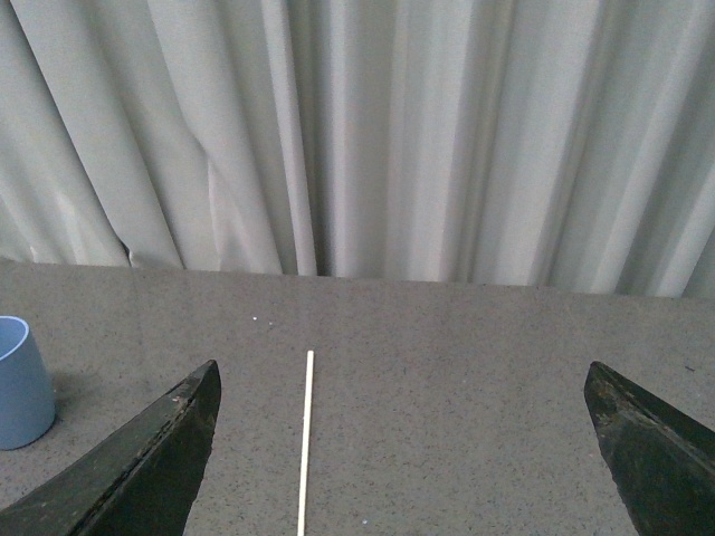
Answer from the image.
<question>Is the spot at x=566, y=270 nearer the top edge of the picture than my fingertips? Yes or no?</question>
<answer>Yes.</answer>
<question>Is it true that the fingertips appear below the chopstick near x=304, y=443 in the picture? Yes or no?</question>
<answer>No.</answer>
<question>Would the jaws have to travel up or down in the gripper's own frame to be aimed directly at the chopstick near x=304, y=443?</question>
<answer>It's down.</answer>
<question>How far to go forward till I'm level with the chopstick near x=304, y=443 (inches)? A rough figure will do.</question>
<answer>8 in from the fingertips.</answer>
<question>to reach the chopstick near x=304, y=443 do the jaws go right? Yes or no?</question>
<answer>no</answer>
